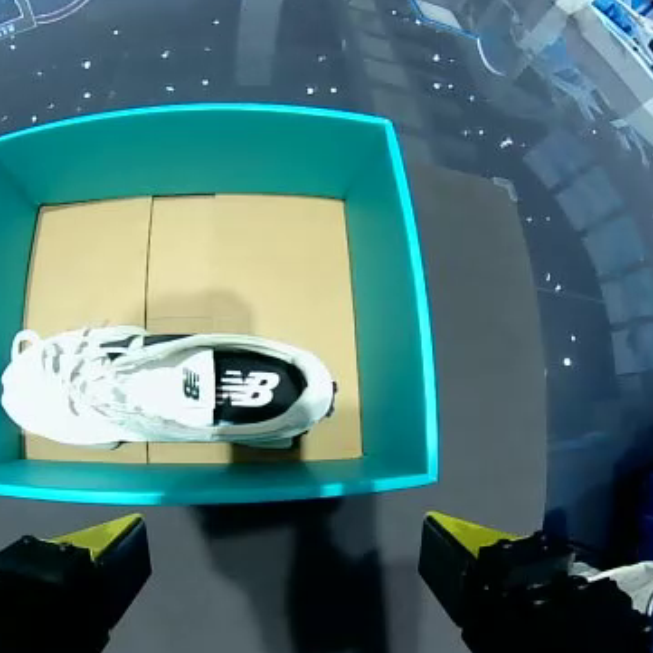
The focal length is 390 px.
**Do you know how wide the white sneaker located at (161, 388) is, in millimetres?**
Something like 76 mm.

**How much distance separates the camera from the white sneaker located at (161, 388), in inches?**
10.5 in or so.

